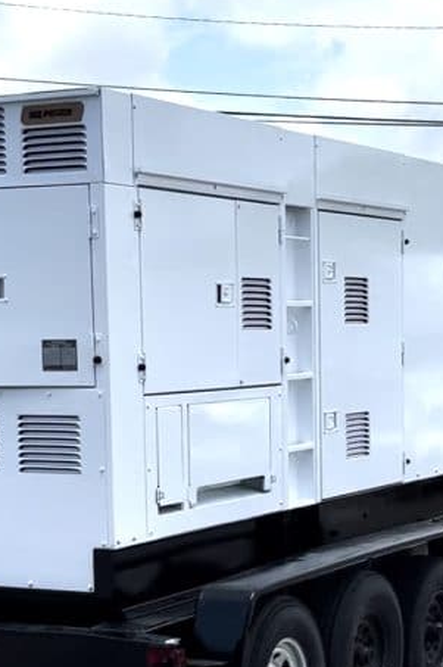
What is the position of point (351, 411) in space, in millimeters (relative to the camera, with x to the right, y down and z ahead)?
(726, 437, 9255)

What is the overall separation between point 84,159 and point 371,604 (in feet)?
9.67

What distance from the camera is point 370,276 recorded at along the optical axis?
373 inches

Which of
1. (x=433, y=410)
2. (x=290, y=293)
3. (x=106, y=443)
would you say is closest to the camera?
(x=106, y=443)

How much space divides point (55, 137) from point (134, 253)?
619 millimetres

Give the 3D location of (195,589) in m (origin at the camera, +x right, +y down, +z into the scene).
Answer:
(-0.13, 1.24, 7.98)

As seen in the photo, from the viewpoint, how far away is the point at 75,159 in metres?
7.37

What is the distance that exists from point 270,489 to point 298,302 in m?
1.02

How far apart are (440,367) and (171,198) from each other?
10.7 feet

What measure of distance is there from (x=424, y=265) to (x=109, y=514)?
356cm

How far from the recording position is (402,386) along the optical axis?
987cm

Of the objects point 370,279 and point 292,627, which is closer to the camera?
point 292,627

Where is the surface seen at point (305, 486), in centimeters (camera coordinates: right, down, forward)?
(45, 82, 879)

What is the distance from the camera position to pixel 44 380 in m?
7.45

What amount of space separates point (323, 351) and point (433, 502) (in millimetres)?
1968

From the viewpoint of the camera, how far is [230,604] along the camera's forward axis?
7390mm

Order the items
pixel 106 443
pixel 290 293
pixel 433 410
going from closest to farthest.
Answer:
1. pixel 106 443
2. pixel 290 293
3. pixel 433 410

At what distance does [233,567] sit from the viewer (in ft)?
27.1

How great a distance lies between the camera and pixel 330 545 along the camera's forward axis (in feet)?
29.6

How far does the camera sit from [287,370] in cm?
865

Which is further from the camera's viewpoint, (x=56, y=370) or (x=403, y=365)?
(x=403, y=365)

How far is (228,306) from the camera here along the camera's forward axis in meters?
8.11

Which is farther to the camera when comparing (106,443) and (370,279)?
(370,279)
